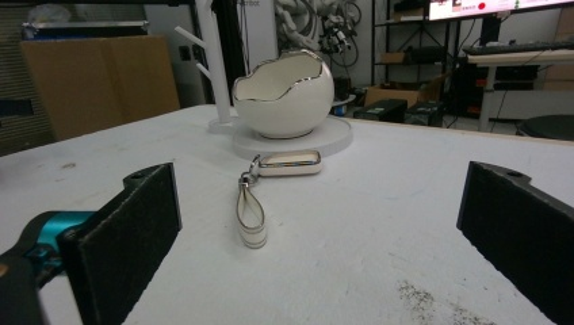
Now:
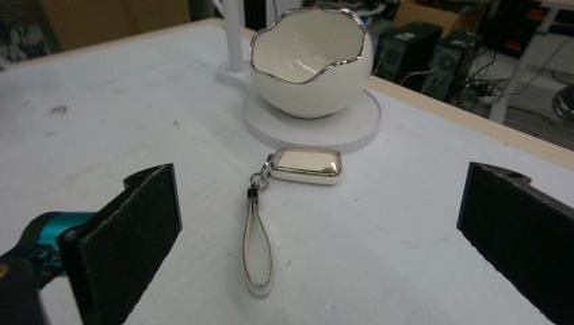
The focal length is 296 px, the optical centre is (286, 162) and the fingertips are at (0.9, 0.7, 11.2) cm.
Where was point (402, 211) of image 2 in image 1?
[380, 181]
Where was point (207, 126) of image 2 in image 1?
[202, 157]
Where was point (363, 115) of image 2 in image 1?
[336, 130]
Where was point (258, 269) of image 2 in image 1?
[252, 217]
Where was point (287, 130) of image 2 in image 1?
[271, 146]
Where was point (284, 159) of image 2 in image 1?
[270, 161]
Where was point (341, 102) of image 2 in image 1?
[314, 117]
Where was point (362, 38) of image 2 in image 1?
[320, 65]
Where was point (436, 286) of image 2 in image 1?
[418, 219]
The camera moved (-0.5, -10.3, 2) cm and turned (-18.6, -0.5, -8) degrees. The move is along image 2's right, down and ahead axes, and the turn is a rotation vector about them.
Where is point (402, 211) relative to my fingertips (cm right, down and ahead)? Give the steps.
Match in image 1: (380, 181)
Lens distortion: small
With the camera's turn undone = (380, 181) rotated by (18.6, 0.5, 8) degrees = (388, 97)
Shift in y = 97 − 211 = -114 px
Pixels from centre = 97 − 162 = -65 px
Depth = (focal length × move down − pixels from centre × move ahead) ÷ shift = (296 × (-10.3) − (-65) × 2) ÷ (-114) = (-3048.8 − (-130)) ÷ (-114) = -2918.8 ÷ (-114) = 25.6 cm
Right of the camera = (x − centre x) × depth ÷ focal length = (402 − 286) × 25.6 ÷ 296 = 10.0 cm
Down from the camera = (y − centre y) × depth ÷ focal length = (211 − 162) × 25.6 ÷ 296 = 4.2 cm
From the fingertips = (right, down, depth) − fingertips = (10.0, 4.2, 25.6) − (0.9, 0.7, 11.2) = (9.1, 3.5, 14.4) cm
Would the fingertips close on that exact spot? no
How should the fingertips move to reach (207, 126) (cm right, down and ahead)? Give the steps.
Match in image 1: (202, 157)
Lens distortion: small
With the camera's turn undone = (202, 157) rotated by (18.6, 0.5, 8) degrees = (208, 45)
Shift in y = 45 − 126 = -81 px
Pixels from centre = 45 − 162 = -117 px
Depth = (focal length × move down − pixels from centre × move ahead) ÷ shift = (296 × (-10.3) − (-117) × 2) ÷ (-81) = (-3048.8 − (-234)) ÷ (-81) = -2814.8 ÷ (-81) = 34.8 cm
Right of the camera = (x − centre x) × depth ÷ focal length = (207 − 286) × 34.8 ÷ 296 = -9.3 cm
Down from the camera = (y − centre y) × depth ÷ focal length = (126 − 162) × 34.8 ÷ 296 = -4.2 cm
From the fingertips = (right, down, depth) − fingertips = (-9.3, -4.2, 34.8) − (0.9, 0.7, 11.2) = (-10.2, -4.9, 23.6) cm
Would the fingertips close on that exact spot? no
